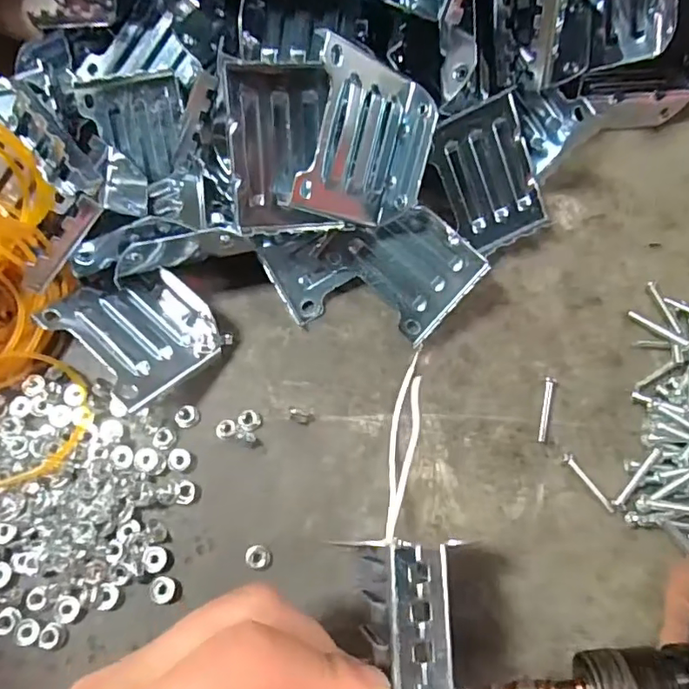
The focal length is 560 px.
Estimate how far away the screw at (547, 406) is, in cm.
23.0
